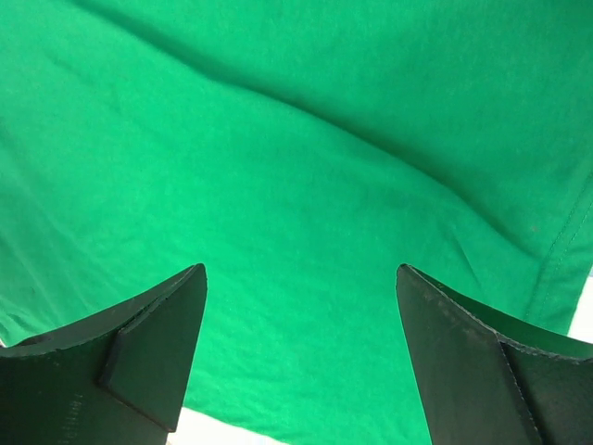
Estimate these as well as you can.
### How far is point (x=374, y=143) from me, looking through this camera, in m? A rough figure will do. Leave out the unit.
0.20

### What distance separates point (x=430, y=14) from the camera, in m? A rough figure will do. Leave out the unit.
0.16

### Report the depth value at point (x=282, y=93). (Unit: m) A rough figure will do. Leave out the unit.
0.20

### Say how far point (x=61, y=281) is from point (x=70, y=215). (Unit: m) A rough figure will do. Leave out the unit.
0.09

